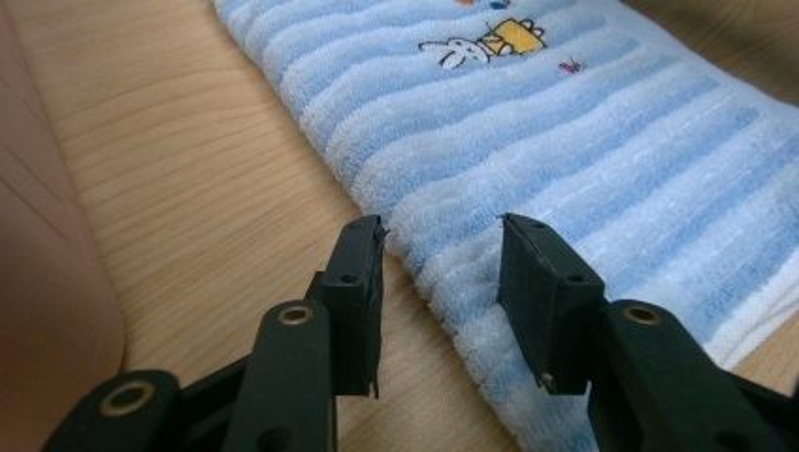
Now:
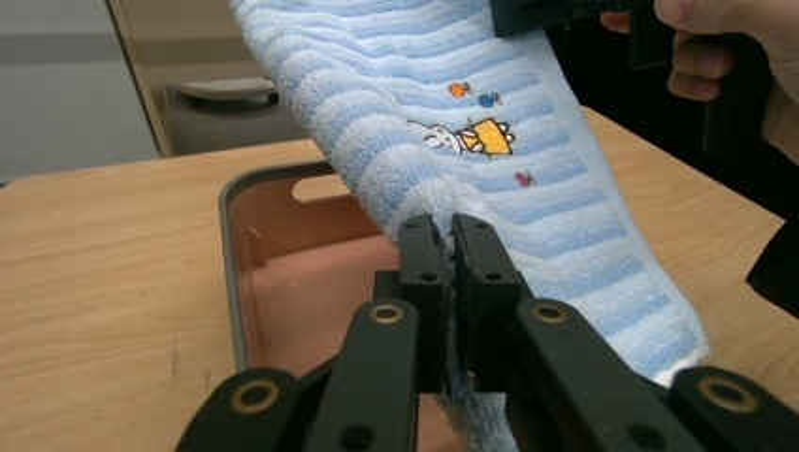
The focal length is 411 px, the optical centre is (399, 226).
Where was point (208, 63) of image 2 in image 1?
out of view
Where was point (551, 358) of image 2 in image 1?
on the gripper
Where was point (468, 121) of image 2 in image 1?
moved
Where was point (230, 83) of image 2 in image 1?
out of view
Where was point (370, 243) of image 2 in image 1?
out of view
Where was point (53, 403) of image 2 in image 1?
out of view
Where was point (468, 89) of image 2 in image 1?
moved
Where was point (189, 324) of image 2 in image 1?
out of view
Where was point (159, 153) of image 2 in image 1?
out of view
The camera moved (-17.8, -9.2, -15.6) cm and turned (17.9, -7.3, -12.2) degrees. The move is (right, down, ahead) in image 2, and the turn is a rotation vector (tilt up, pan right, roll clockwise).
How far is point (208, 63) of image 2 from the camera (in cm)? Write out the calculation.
Match in image 1: out of view, so can't triangulate
Depth ≈ 127.9 cm
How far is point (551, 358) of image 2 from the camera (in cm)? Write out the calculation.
Match in image 1: it moves with the camera, so can't triangulate
Depth ≈ 5.9 cm
